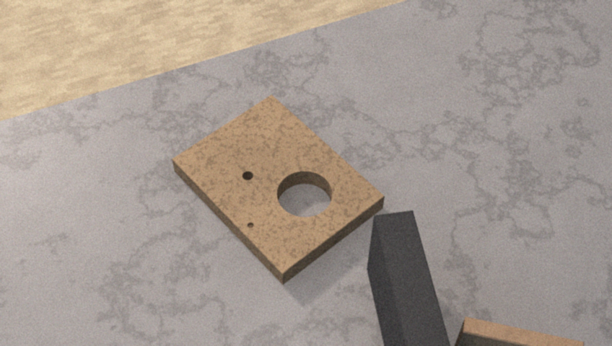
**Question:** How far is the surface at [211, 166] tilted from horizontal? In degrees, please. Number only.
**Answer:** 0

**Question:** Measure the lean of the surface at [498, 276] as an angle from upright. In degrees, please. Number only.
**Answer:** 90

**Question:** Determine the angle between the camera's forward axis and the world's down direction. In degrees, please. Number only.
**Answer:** 35

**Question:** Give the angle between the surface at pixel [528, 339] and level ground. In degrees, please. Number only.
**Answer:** 0

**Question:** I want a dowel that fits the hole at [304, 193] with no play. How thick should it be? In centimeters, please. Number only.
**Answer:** 4

